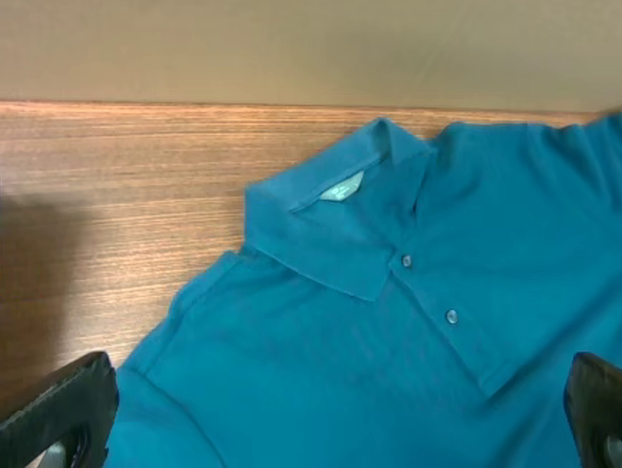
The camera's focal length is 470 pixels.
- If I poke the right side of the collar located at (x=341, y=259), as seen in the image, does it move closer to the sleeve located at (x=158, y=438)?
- Yes
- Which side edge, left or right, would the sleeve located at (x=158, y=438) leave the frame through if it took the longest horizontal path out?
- Right
